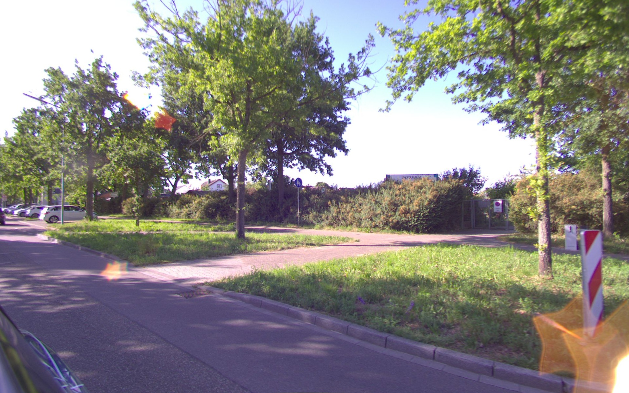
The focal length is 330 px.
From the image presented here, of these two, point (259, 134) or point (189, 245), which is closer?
point (189, 245)

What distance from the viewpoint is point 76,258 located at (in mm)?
9539

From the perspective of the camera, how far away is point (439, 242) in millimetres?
12597

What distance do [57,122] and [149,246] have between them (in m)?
21.7

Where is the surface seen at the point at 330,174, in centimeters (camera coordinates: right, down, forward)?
(149, -145, 2343)

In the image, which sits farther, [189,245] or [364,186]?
[364,186]

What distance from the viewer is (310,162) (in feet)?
67.5

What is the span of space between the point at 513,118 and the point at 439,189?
4.86 meters

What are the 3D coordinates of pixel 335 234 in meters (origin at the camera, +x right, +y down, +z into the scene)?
(1.29, 1.84, 15.96)

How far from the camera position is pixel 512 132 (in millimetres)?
13142

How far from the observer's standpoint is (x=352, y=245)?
12095 mm

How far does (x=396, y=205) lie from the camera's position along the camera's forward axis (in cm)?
1637

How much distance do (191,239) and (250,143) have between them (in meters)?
4.19

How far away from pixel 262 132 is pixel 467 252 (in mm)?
8884

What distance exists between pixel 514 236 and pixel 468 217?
5.49 metres

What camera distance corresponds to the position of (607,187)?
12.1 meters

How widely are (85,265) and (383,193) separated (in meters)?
13.6

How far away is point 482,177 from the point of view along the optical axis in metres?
19.5

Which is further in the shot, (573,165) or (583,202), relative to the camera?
(573,165)

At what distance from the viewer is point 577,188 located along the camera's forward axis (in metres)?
14.6

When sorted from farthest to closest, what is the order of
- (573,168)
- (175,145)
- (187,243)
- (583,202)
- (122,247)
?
(175,145), (573,168), (583,202), (187,243), (122,247)

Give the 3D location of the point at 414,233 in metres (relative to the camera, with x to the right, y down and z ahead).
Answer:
(5.02, 1.74, 15.58)

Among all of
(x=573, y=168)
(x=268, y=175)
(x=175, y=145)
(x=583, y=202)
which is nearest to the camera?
(x=583, y=202)
